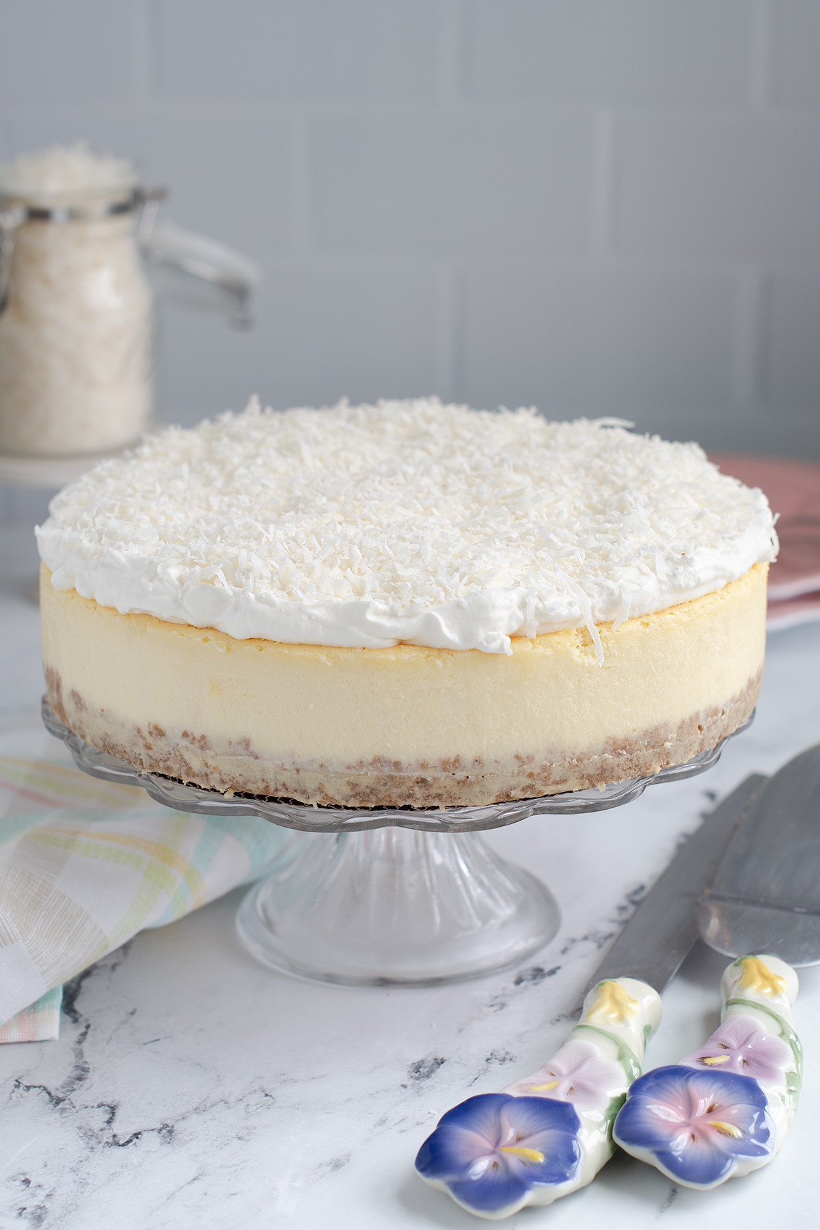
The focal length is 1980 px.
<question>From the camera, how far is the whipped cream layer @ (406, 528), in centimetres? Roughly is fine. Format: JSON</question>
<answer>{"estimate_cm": 63}</answer>
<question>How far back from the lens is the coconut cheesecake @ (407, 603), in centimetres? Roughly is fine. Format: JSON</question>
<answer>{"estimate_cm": 58}</answer>
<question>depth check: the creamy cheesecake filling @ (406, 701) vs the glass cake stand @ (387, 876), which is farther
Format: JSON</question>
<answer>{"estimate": "glass cake stand"}</answer>
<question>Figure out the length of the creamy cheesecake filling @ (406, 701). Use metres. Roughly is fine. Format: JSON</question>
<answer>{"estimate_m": 0.21}</answer>
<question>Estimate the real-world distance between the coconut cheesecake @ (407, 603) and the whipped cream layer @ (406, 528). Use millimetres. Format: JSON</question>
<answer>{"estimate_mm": 58}</answer>
